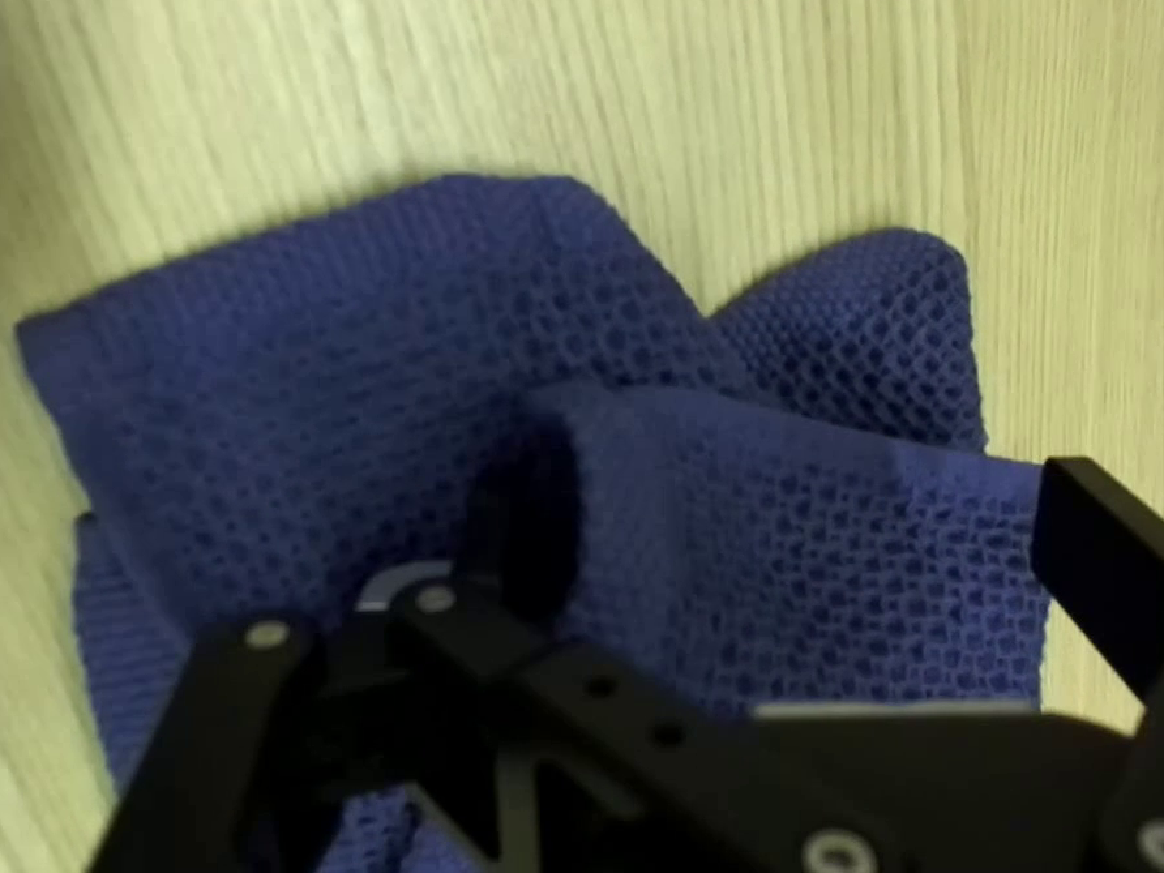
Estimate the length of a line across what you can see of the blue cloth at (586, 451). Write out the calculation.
Real size: about 16.8 cm
Edge pixels: (89, 497), (979, 416)
Size in the image = sqrt((979 - 89)^2 + (497 - 416)^2) = 894 px
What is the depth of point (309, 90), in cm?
15.3
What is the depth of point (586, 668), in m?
0.096
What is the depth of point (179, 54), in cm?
14.3
